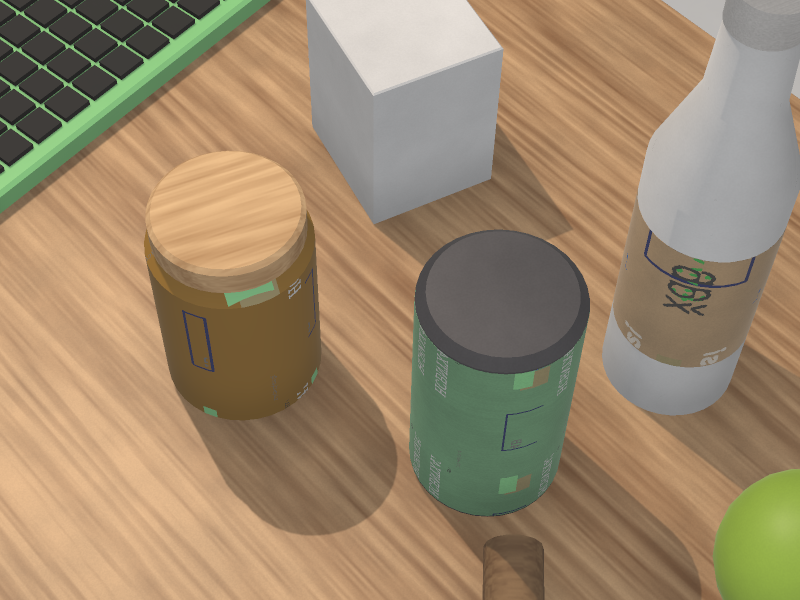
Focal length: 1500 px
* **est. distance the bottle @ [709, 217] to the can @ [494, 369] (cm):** 10.0
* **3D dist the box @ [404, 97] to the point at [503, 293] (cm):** 14.4
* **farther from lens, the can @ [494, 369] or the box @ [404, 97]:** box
